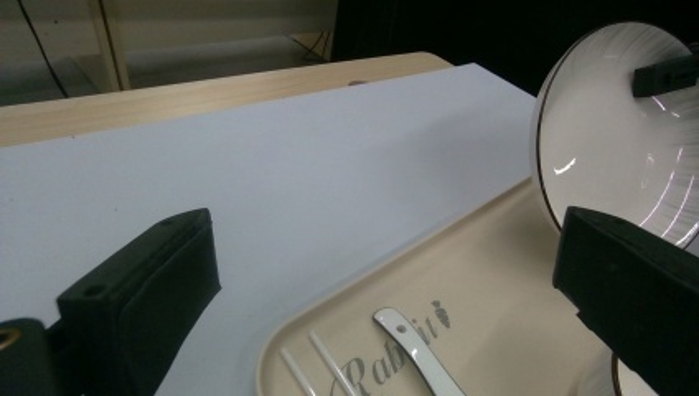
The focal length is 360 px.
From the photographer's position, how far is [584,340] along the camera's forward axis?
0.25m

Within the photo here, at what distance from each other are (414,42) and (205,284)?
1.47m

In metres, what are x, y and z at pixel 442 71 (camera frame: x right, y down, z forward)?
(0.149, -0.203, 0.574)

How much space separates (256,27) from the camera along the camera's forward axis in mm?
1601

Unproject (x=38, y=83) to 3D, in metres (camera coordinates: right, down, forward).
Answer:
(-1.238, -0.456, 1.411)

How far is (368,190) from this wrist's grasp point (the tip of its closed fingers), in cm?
21.2

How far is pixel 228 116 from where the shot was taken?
36.0cm

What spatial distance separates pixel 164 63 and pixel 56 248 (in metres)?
1.82

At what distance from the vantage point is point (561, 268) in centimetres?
8.7

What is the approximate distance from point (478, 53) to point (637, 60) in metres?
0.98

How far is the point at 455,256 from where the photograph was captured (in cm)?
28.2

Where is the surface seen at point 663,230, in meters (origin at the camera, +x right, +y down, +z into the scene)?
(0.252, 0.026, 0.285)

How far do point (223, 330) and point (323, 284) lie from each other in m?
0.07

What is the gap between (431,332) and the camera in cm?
22.9

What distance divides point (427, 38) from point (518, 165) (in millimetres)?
1069

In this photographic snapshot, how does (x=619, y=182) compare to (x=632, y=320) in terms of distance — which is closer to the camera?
(x=632, y=320)

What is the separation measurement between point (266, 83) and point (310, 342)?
1.199 feet

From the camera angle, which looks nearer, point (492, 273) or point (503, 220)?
point (492, 273)

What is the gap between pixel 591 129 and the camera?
0.28m

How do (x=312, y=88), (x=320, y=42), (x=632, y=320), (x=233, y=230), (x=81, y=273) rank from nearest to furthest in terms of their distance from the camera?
(x=632, y=320)
(x=81, y=273)
(x=233, y=230)
(x=312, y=88)
(x=320, y=42)

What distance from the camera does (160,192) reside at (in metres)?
0.27

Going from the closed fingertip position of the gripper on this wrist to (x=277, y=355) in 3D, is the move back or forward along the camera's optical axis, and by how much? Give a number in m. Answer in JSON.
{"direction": "forward", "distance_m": 0.083}

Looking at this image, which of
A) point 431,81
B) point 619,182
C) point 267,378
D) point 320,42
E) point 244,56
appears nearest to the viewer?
point 267,378

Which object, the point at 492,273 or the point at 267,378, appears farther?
the point at 492,273

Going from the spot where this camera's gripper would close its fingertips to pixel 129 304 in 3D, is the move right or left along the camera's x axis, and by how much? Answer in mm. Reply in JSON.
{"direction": "left", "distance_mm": 45}

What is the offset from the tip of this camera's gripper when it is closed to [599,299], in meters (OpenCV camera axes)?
(0.044, 0.014, -0.038)

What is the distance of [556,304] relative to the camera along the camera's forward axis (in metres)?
0.27
